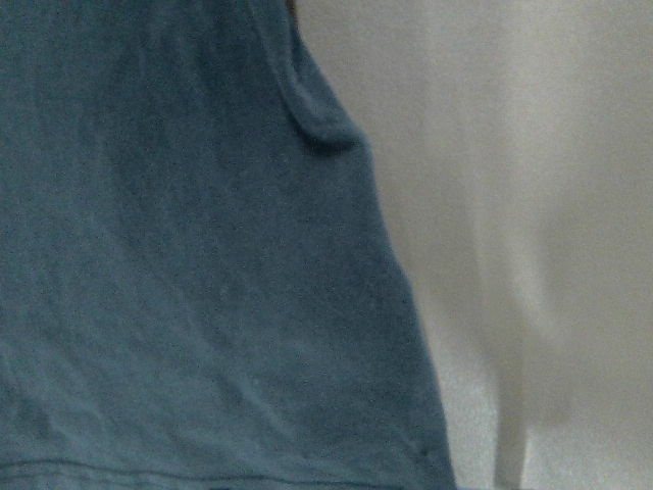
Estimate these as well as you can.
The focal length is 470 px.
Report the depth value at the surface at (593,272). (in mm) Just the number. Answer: 125
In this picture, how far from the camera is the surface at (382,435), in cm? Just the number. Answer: 15
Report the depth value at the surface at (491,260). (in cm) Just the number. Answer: 13
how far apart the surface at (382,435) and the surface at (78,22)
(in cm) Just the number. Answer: 16
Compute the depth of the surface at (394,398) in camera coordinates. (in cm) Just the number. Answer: 14
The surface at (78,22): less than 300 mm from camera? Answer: yep
